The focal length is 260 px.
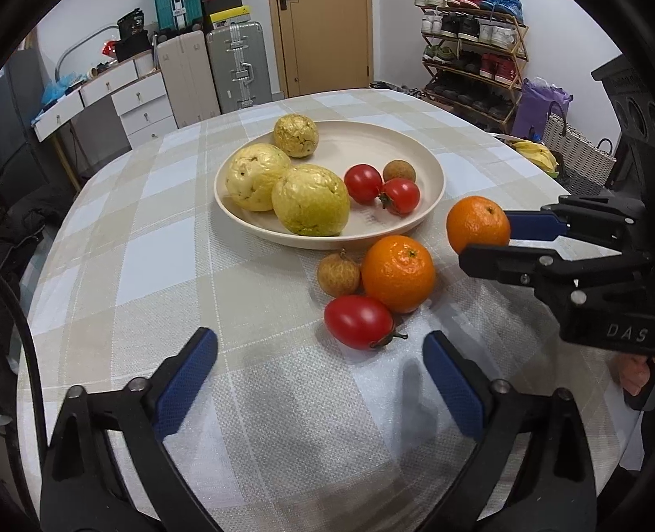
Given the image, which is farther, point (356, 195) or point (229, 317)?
point (356, 195)

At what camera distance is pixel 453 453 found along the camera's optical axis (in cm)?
10.9

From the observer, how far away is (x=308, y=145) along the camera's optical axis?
11.01 inches

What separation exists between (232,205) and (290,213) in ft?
0.25

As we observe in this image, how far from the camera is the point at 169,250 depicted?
216 mm

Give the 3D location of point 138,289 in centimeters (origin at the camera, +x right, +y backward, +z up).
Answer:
(-17.1, -18.7, -2.3)

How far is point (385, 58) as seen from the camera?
6.751 feet

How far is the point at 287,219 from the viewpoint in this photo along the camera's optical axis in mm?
182

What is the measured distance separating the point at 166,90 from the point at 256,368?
186.7 cm

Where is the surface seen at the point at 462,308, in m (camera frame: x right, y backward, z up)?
(0.100, -0.171, -0.032)

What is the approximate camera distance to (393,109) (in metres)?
0.44

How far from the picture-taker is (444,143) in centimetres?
34.1

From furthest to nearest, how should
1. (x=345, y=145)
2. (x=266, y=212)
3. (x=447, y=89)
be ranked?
1. (x=447, y=89)
2. (x=345, y=145)
3. (x=266, y=212)

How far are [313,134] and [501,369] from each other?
300mm

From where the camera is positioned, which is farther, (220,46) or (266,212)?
(220,46)

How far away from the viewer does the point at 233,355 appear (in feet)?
0.51

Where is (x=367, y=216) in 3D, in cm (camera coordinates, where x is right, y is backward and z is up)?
(3.7, -23.1, 4.5)

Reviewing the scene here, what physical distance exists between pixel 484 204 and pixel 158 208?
13.05 inches

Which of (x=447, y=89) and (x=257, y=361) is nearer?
(x=257, y=361)

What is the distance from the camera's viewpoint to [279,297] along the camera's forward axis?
18.4 centimetres

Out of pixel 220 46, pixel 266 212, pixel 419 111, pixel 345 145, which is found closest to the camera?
pixel 266 212

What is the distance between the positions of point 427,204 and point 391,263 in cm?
10.4
